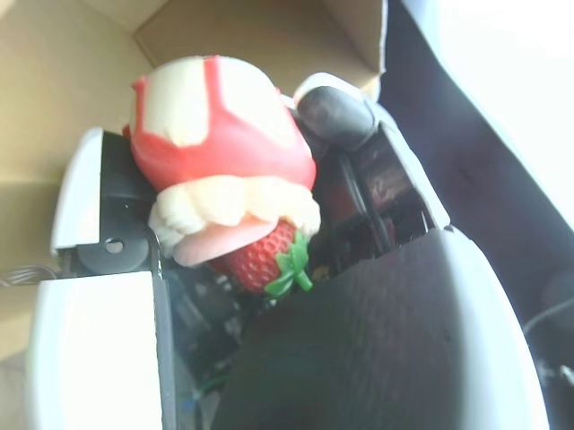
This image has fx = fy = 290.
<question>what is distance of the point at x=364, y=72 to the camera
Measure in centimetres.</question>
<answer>It's roughly 20.8 centimetres from the lens.</answer>
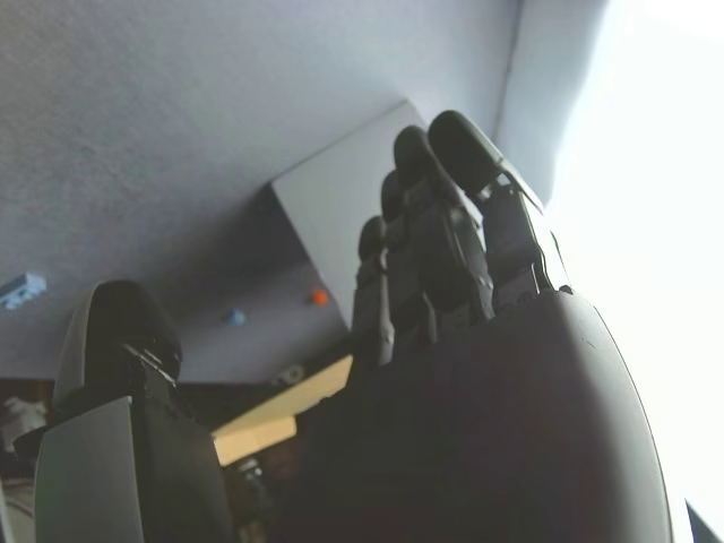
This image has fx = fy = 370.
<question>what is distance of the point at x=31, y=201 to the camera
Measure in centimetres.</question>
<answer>It's roughly 23.1 centimetres from the lens.</answer>
